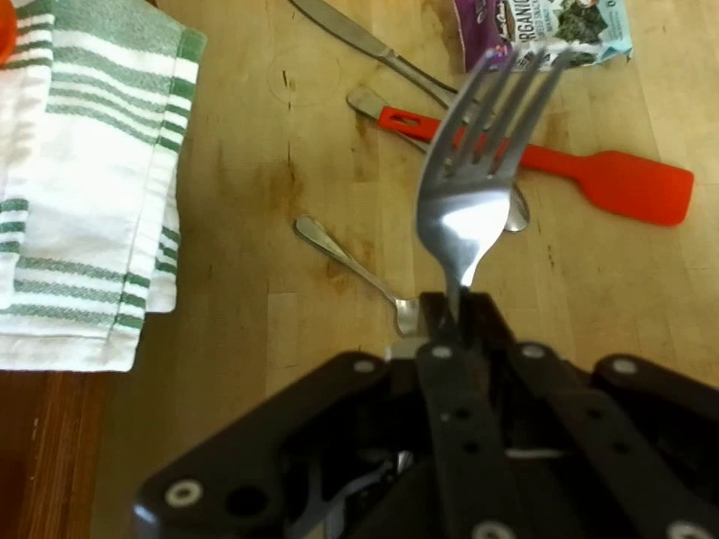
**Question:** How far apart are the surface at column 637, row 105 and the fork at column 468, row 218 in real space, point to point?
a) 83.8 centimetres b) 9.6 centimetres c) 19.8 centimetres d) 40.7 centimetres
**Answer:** d) 40.7 centimetres

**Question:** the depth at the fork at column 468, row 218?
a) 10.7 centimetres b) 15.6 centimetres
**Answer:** b) 15.6 centimetres

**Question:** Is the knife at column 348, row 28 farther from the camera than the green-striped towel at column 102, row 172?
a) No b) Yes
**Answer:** b) Yes

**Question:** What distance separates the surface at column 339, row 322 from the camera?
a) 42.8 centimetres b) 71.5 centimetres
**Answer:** a) 42.8 centimetres

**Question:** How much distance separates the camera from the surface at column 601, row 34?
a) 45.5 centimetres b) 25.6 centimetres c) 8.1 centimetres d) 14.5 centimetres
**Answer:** a) 45.5 centimetres

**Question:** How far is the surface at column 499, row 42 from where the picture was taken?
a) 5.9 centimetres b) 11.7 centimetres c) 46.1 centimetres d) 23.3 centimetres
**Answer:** c) 46.1 centimetres

